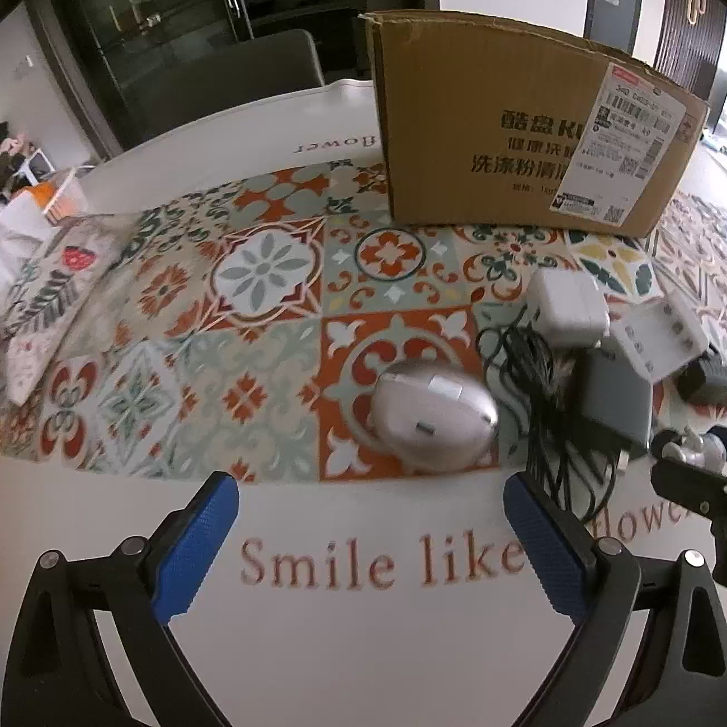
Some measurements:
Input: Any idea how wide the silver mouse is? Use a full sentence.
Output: A gripper closing on the silver mouse needs an opening of about 2.3 inches.
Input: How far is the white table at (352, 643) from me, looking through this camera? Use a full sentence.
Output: Along the camera's viewing axis, the white table is 5.4 inches out.
